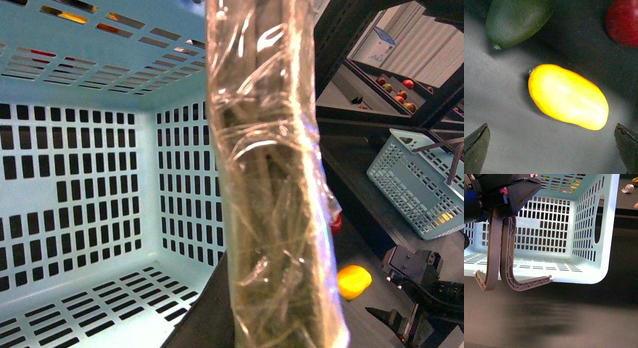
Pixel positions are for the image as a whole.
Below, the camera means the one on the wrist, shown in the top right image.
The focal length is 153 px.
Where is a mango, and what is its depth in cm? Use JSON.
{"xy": [566, 95], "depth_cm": 16.9}
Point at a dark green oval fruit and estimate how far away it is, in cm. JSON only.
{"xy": [515, 19], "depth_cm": 14.1}
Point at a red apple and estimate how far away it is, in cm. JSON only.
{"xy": [632, 20], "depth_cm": 17.9}
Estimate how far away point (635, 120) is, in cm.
26.4
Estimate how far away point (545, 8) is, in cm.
15.0
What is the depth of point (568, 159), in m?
0.224
